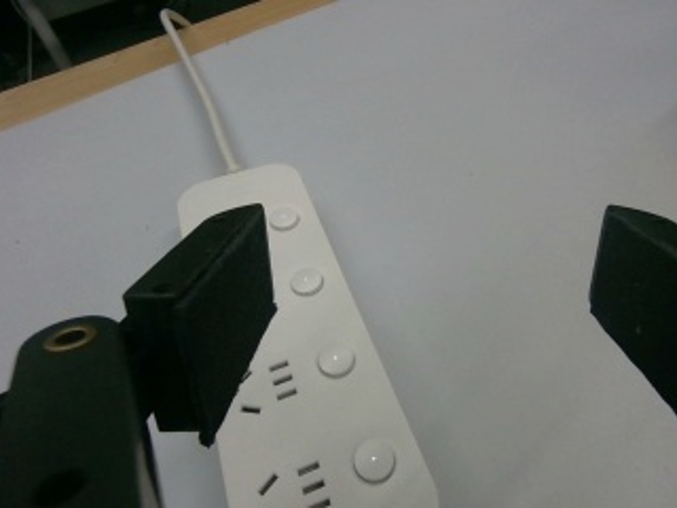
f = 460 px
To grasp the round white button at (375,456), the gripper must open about 0.6 inches.
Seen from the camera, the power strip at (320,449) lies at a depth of 6.5 inches.
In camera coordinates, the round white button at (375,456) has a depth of 6.3 inches.
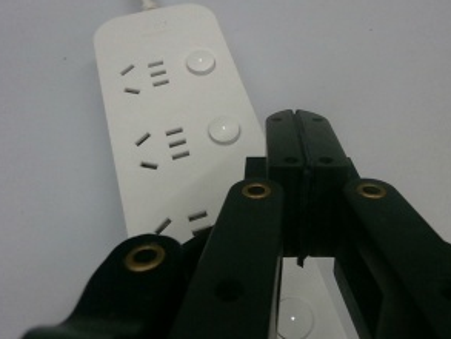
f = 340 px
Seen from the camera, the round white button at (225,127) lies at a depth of 6.1 inches.
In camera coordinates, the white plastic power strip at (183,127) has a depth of 6.1 inches.
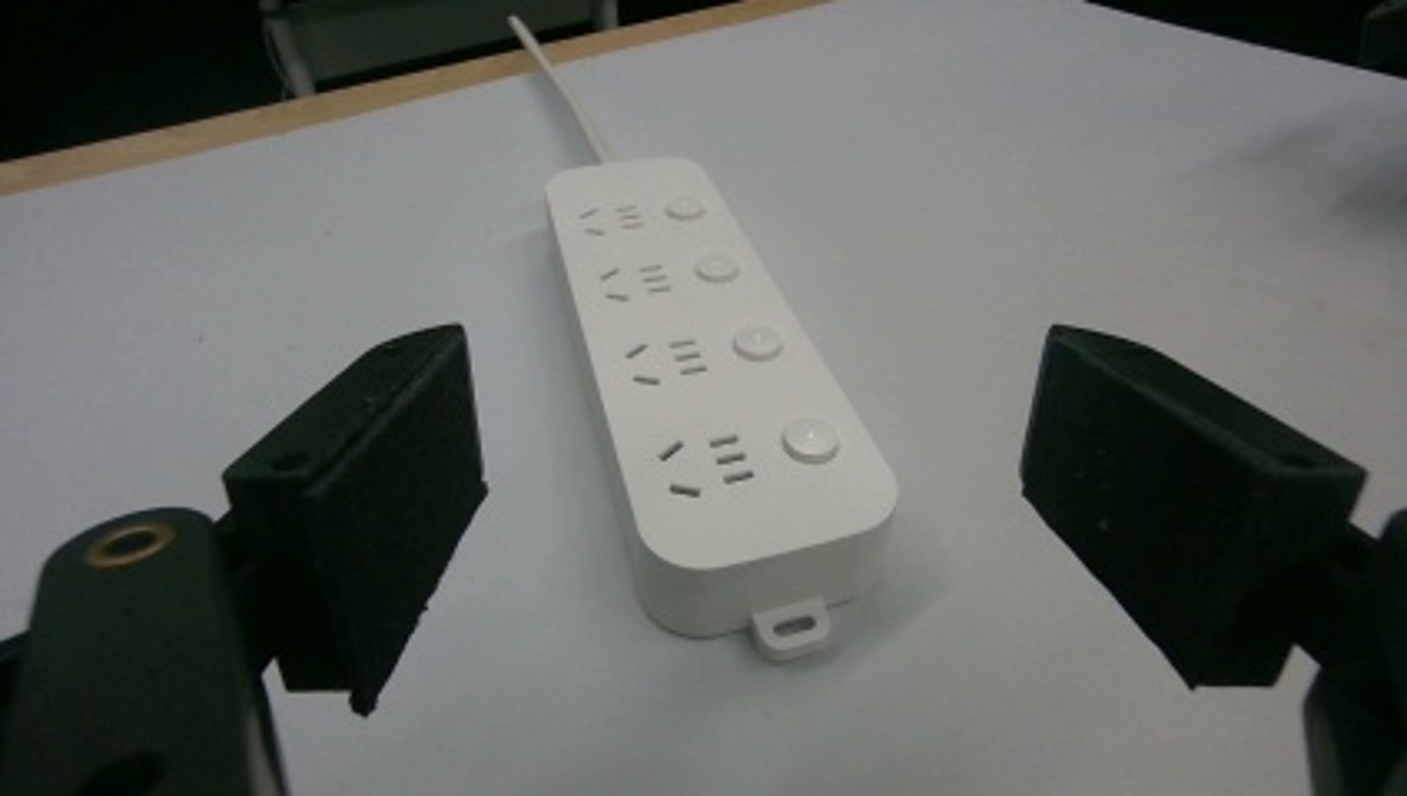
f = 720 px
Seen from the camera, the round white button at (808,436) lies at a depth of 7.6 inches.
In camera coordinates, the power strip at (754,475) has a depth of 7.3 inches.
